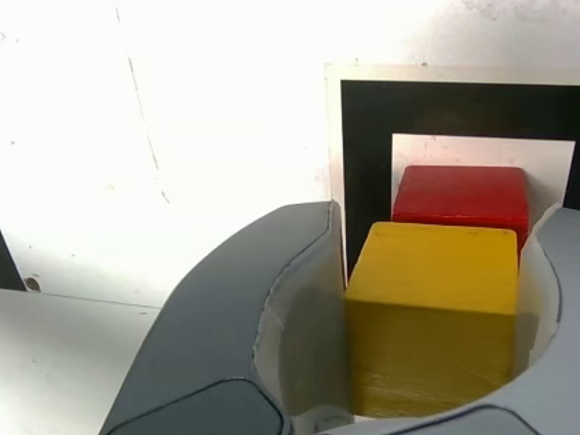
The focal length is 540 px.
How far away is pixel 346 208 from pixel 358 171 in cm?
1.7

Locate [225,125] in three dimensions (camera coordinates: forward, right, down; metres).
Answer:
(0.209, -0.024, -0.034)

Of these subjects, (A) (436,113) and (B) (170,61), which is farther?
(B) (170,61)

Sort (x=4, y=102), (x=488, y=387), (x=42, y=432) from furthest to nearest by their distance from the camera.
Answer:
(x=42, y=432)
(x=4, y=102)
(x=488, y=387)

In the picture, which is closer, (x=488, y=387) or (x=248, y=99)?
(x=488, y=387)

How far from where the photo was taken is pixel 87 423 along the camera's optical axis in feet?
1.083

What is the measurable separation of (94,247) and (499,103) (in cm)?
18.7

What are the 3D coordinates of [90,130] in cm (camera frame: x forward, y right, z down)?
(22.8, -8.0, -3.5)

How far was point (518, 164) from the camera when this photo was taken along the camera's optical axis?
0.181 metres

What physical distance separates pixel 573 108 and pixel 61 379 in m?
0.297

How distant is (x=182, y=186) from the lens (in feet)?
0.746

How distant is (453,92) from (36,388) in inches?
11.50

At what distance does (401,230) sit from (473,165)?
5.9 centimetres

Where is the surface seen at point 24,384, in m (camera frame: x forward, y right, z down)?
(0.329, -0.158, 0.100)

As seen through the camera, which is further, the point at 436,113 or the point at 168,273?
the point at 168,273

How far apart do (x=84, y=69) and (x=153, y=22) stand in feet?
0.120

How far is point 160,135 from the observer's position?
219 millimetres

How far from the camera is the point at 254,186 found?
21.7 cm

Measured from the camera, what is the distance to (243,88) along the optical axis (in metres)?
0.199

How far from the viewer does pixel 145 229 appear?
0.244 m

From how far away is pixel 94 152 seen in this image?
23.2cm

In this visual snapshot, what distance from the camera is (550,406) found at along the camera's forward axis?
0.191 ft

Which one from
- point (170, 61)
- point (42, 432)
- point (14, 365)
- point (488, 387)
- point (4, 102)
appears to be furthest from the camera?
point (42, 432)
